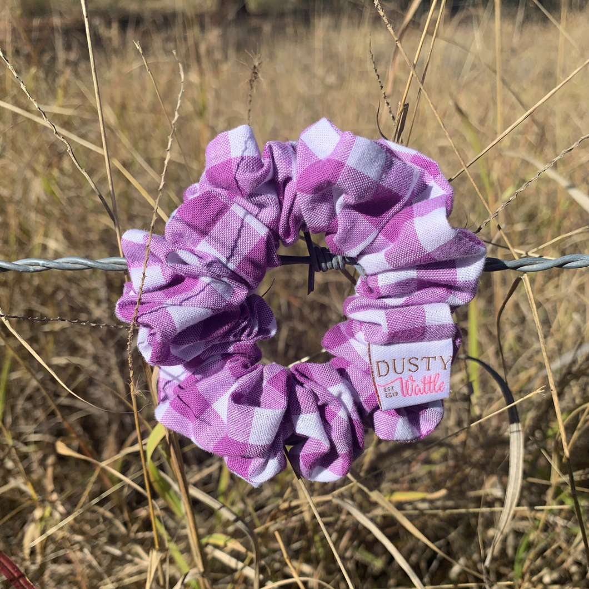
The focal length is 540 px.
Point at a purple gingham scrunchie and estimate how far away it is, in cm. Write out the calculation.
Position in the image: (234, 318)
Opposite edges: (193, 439), (404, 148)
Size in the image = sqrt((404 - 193)**2 + (439 - 148)**2) = 359 px
Actual size ~ 10.9 cm
Distance from the camera = focal length * actual size / size in the image = 540 * 10.9 / 359 = 16.4 cm
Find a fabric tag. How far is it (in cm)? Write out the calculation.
Position in the image: (410, 372)
Opposite edges: (372, 379), (451, 363)
Size in the image = sqrt((451 - 372)**2 + (379 - 363)**2) = 81 px
Actual size ~ 2.5 cm
Distance from the camera = focal length * actual size / size in the image = 540 * 2.5 / 81 = 16.7 cm
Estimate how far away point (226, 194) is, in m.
0.16
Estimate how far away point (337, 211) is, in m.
0.16
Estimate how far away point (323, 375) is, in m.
0.17
